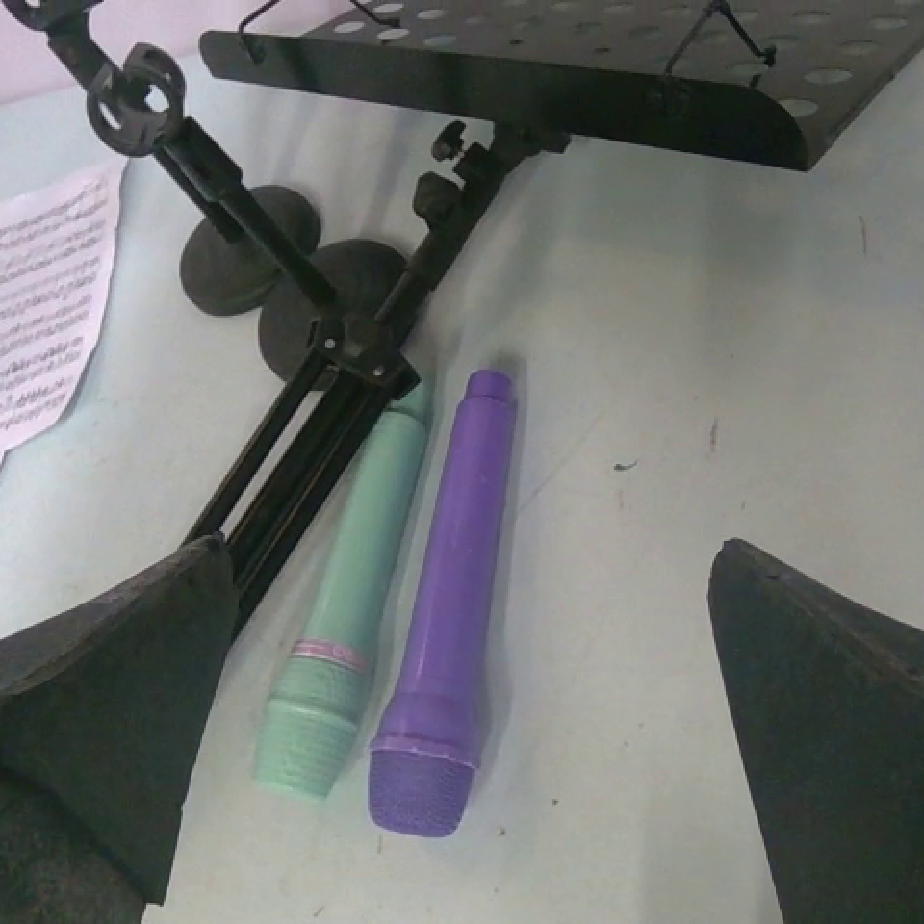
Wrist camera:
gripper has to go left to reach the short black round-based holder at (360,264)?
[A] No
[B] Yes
[B]
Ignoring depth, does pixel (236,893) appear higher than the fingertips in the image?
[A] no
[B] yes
[A]
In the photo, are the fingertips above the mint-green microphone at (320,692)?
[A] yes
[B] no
[A]
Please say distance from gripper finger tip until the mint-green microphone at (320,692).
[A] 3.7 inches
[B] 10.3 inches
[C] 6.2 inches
[B]
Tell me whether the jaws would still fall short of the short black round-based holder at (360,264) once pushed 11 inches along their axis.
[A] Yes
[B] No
[A]
